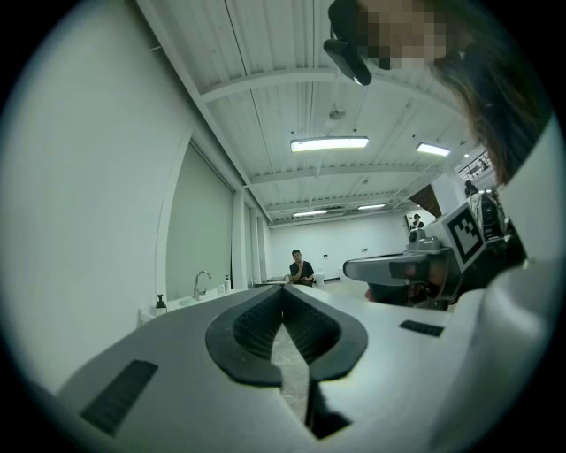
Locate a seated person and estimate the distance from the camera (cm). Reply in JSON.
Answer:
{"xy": [301, 264], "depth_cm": 253.2}

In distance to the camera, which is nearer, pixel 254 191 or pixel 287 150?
pixel 287 150

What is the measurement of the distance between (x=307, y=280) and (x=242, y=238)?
147.4 cm

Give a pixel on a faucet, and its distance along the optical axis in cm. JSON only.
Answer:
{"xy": [195, 289], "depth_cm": 94.0}

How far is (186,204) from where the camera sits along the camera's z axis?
1238mm

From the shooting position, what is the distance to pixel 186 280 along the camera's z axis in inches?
43.26

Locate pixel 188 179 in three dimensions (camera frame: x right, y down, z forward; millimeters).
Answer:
(-1044, -484, 1283)

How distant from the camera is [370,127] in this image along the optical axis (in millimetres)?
1584

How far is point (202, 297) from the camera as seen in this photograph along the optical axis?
98.5 cm

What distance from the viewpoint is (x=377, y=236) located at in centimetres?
449.0

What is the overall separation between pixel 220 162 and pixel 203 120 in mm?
624

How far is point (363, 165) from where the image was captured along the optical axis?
8.249 ft

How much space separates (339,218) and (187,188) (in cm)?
459.1

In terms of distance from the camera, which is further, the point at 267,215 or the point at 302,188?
the point at 267,215

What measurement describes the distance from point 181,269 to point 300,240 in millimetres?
3992

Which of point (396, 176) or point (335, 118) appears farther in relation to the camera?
point (396, 176)

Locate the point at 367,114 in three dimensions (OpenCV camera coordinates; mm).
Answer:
(1216, -1522, 1371)

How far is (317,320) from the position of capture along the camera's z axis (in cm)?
6.8

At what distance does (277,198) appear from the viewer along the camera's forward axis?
377.8 cm
